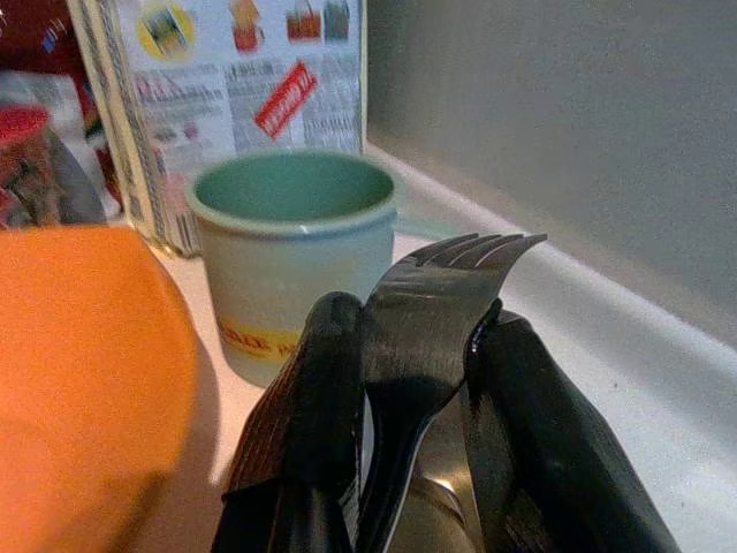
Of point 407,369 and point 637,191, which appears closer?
point 407,369

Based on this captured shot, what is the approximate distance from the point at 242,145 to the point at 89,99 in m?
0.10

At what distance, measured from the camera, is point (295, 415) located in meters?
0.06

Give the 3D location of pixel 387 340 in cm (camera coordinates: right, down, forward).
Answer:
(0.3, 1.2, 9.0)

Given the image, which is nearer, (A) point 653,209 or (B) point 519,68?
(A) point 653,209

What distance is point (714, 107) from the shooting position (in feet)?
0.53

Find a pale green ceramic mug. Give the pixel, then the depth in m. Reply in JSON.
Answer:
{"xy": [293, 248], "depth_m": 0.154}

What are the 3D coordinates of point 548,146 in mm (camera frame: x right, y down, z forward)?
(86, -63, 228)

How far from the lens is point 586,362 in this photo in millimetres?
212

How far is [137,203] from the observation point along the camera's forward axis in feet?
0.88

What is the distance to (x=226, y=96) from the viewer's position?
0.24m

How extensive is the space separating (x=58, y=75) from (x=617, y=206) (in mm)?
298

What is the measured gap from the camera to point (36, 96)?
25.9 centimetres

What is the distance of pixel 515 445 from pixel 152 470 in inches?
3.31

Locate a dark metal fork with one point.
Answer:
[432, 304]

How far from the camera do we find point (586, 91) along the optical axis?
0.666ft

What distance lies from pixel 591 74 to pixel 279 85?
15.4cm

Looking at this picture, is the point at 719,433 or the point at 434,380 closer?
the point at 434,380

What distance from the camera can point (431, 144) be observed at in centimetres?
30.5
